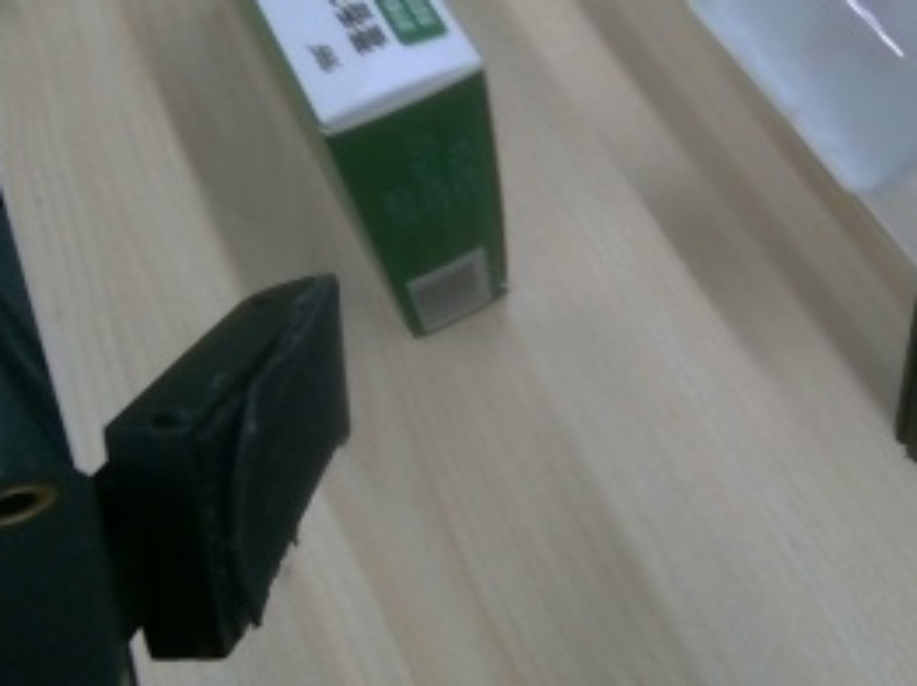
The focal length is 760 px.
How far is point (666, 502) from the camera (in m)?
0.184
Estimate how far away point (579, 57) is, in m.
0.242
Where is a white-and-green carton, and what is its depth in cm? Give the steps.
Pixel: (379, 54)
Edge pixels: (303, 89), (448, 18)
Apparent span = sqrt((448 - 303)**2 + (89 - 18)**2) = 161 px
Real span ~ 2.6 cm
Depth = focal length * real span / apparent span = 760 * 2.6 / 161 = 12.3 cm
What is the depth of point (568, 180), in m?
0.222
